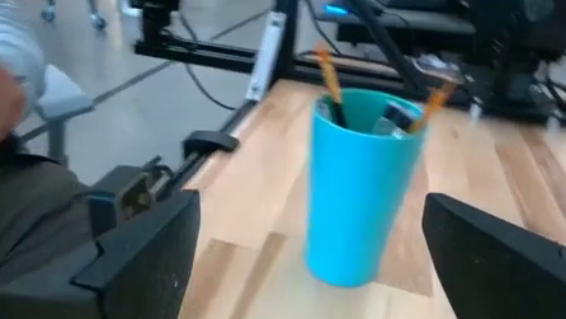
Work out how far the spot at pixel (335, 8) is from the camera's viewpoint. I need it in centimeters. Estimated at 87.5 cm.
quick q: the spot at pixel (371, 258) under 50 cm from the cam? yes
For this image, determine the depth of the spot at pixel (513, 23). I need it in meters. 0.567 m.
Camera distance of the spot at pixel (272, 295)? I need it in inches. Roughly 11.8 in.
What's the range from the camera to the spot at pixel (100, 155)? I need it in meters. About 1.885 m.
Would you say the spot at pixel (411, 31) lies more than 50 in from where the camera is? no
